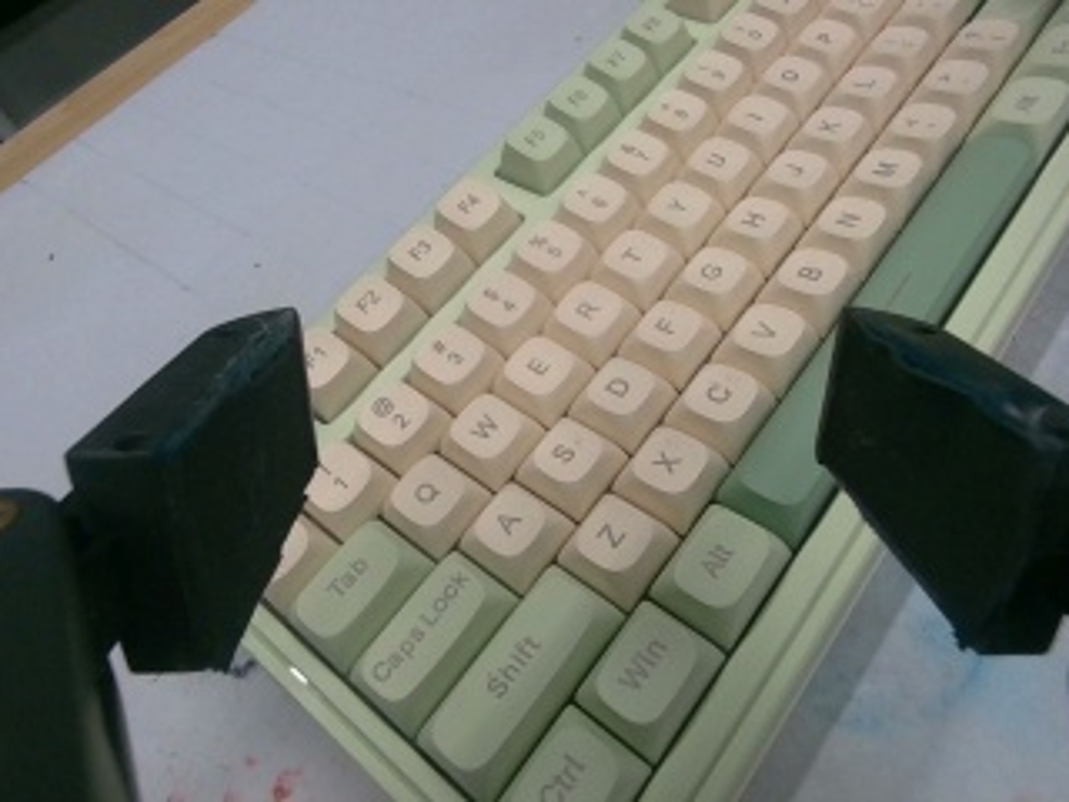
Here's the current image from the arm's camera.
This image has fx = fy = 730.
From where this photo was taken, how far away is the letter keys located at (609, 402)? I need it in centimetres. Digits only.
15.5
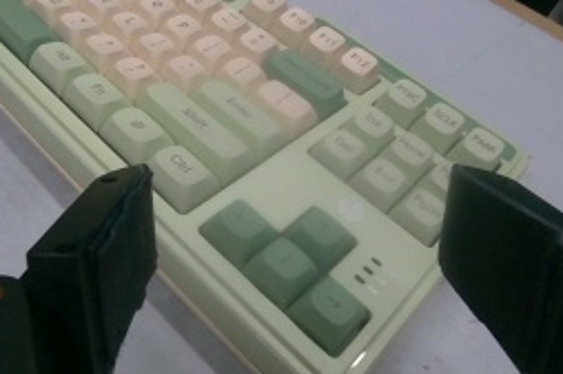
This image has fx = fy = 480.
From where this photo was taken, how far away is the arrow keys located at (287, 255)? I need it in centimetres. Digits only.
14.8
